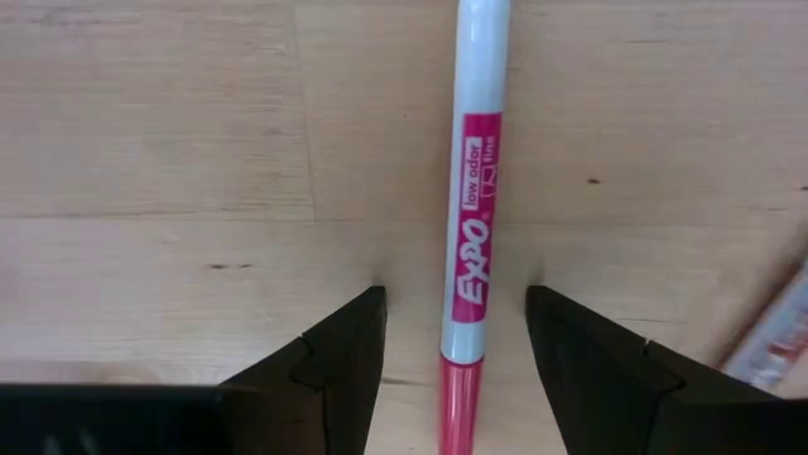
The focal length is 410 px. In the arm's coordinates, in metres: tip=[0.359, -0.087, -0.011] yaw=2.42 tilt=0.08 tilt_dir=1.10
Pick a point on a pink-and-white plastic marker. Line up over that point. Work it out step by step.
Pink-and-white plastic marker: at (470, 269)
Where the gripper would land: (445, 302)
Error right in the picture ≈ 0.004 m
Error up in the picture ≈ 0.018 m
Picture right, in the arm's axes = (cos(yaw), sin(yaw)) = (cos(2.42), sin(2.42)) = (-0.751, 0.661)
Picture up, in the arm's axes = (-sin(yaw), cos(yaw)) = (-0.661, -0.751)
Move = error right · picture right + error up · picture up = 0.004 · (-0.751, 0.661) + 0.018 · (-0.661, -0.751) = (-0.015, -0.011) m
Goal = tip + move = (0.359, -0.087) + (-0.015, -0.011) = (0.344, -0.098) m
Distance to move = √((-0.015)² + (-0.011)²) = 0.019 m
Lined up before moving (within 0.02 m)? 0.019 < 0.02, so yes
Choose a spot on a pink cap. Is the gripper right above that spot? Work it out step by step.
Pink cap: at (461, 374)
Where the gripper would land: (445, 302)
Error right in the picture ≈ 0.003 m
Error up in the picture ≈ -0.013 m
Picture right, in the arm's axes = (cos(yaw), sin(yaw)) = (cos(2.42), sin(2.42)) = (-0.751, 0.661)
Picture up, in the arm's axes = (-sin(yaw), cos(yaw)) = (-0.661, -0.751)
Move = error right · picture right + error up · picture up = 0.003 · (-0.751, 0.661) + (-0.013) · (-0.661, -0.751) = (0.006, 0.012) m
Goal = tip + move = (0.359, -0.087) + (0.006, 0.012) = (0.365, -0.075) m
Distance to move = √(0.006² + 0.012²) = 0.013 m
Lined up (within 0.02 m)? 0.013 < 0.02, so yes
